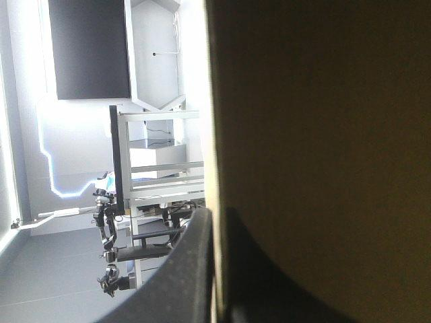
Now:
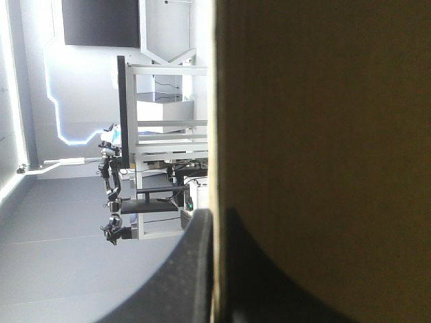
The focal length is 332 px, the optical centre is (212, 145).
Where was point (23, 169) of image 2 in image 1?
[17, 224]
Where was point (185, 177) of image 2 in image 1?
[181, 219]
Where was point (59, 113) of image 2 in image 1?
[52, 166]
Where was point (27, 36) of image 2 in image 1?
[20, 93]
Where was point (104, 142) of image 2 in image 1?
[98, 190]
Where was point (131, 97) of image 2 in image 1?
[124, 143]
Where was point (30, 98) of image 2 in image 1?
[23, 153]
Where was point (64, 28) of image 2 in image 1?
[56, 84]
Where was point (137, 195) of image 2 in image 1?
[133, 242]
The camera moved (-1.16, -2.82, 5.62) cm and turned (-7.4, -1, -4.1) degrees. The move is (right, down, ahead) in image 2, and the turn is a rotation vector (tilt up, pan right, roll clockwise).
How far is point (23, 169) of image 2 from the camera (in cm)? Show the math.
In image 1: (17, 224)
Lens distortion: small
Corrected for the turn = (17, 224) rotated by (7.4, 1, 4.1) degrees = (25, 166)
Disparity in y = 166 - 169 = -3 px, too small to triangulate
Depth by eye: about 315.3 cm
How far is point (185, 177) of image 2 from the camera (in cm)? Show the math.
In image 1: (181, 219)
Lens distortion: small
Corrected for the turn = (181, 219) rotated by (7.4, 1, 4.1) degrees = (184, 173)
Disparity in y = 173 - 177 = -4 px, too small to triangulate
Depth by eye: about 277.1 cm
